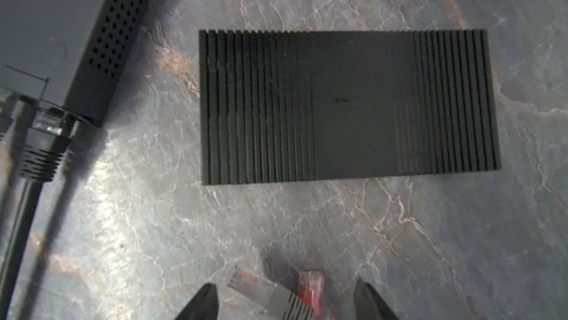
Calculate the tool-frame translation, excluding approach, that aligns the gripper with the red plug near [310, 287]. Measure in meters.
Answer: right: 0.014 meters, down: 0.021 meters
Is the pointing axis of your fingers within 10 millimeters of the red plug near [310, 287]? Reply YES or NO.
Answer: NO
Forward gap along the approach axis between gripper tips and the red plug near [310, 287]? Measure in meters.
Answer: 0.019 meters
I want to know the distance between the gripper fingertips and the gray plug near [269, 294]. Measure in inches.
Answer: 0.6 inches
